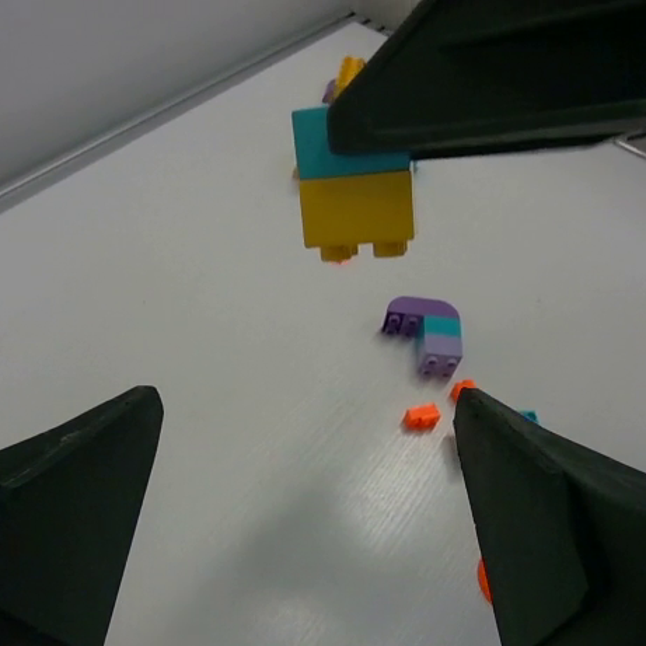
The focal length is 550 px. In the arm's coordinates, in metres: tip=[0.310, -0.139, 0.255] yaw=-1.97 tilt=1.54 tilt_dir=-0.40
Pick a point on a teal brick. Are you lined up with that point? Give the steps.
Teal brick: at (317, 163)
Where the gripper would land if it went straight down: (286, 606)
Error right in the image ≈ 0.001 m
Error up in the image ≈ 0.052 m
Image right, in the arm's axes = (cos(yaw), sin(yaw)) = (cos(-1.97), sin(-1.97)) = (-0.389, -0.921)
Image up, in the arm's axes = (-sin(yaw), cos(yaw)) = (0.921, -0.389)
Move = error right × image right + error up × image up = 0.001 × (-0.389, -0.921) + 0.052 × (0.921, -0.389) = (0.048, -0.021) m
Target = tip + move = (0.310, -0.139) + (0.048, -0.021) = (0.358, -0.160) m
Distance to move = √(0.048² + (-0.021)²) = 0.052 m
Lined up (within 0.02 m)? 0.052 ≥ 0.02, so no
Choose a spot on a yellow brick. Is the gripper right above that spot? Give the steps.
Yellow brick: at (348, 212)
Where the gripper would land if it went straight down: (286, 606)
Error right in the image ≈ 0.010 m
Error up in the image ≈ 0.043 m
Image right, in the arm's axes = (cos(yaw), sin(yaw)) = (cos(-1.97), sin(-1.97)) = (-0.389, -0.921)
Image up, in the arm's axes = (-sin(yaw), cos(yaw)) = (0.921, -0.389)
Move = error right × image right + error up × image up = 0.010 × (-0.389, -0.921) + 0.043 × (0.921, -0.389) = (0.036, -0.026) m
Target = tip + move = (0.310, -0.139) + (0.036, -0.026) = (0.346, -0.165) m
Distance to move = √(0.036² + (-0.026)²) = 0.044 m
Lined up (within 0.02 m)? 0.044 ≥ 0.02, so no
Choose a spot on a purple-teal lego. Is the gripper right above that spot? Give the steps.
Purple-teal lego: at (439, 352)
Where the gripper would land if it went straight down: (286, 606)
Error right in the image ≈ 0.114 m
Error up in the image ≈ 0.184 m
Image right, in the arm's axes = (cos(yaw), sin(yaw)) = (cos(-1.97), sin(-1.97)) = (-0.389, -0.921)
Image up, in the arm's axes = (-sin(yaw), cos(yaw)) = (0.921, -0.389)
Move = error right × image right + error up × image up = 0.114 × (-0.389, -0.921) + 0.184 × (0.921, -0.389) = (0.125, -0.177) m
Target = tip + move = (0.310, -0.139) + (0.125, -0.177) = (0.435, -0.316) m
Distance to move = √(0.125² + (-0.177)²) = 0.217 m
Lined up (within 0.02 m)? 0.217 ≥ 0.02, so no
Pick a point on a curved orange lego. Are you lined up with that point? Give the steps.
Curved orange lego: at (423, 416)
Where the gripper would land if it went straight down: (286, 606)
Error right in the image ≈ 0.100 m
Error up in the image ≈ 0.134 m
Image right, in the arm's axes = (cos(yaw), sin(yaw)) = (cos(-1.97), sin(-1.97)) = (-0.389, -0.921)
Image up, in the arm's axes = (-sin(yaw), cos(yaw)) = (0.921, -0.389)
Move = error right × image right + error up × image up = 0.100 × (-0.389, -0.921) + 0.134 × (0.921, -0.389) = (0.085, -0.144) m
Target = tip + move = (0.310, -0.139) + (0.085, -0.144) = (0.395, -0.283) m
Distance to move = √(0.085² + (-0.144)²) = 0.167 m
Lined up (within 0.02 m)? 0.167 ≥ 0.02, so no
